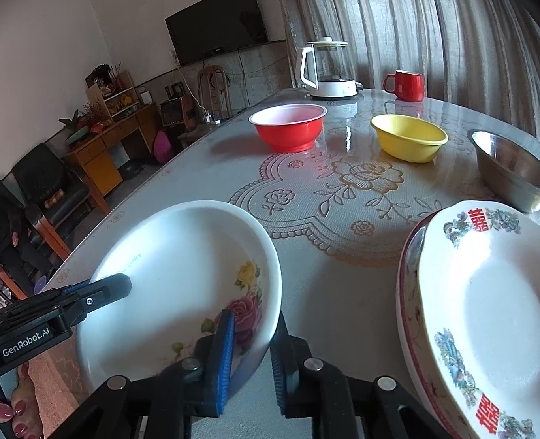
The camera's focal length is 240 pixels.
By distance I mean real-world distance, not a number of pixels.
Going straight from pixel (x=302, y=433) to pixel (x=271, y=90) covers 2.3 m.
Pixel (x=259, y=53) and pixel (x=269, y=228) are 2.1 m apart.
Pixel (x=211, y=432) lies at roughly 0.1 m from the camera.
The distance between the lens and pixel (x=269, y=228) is 0.2 m.
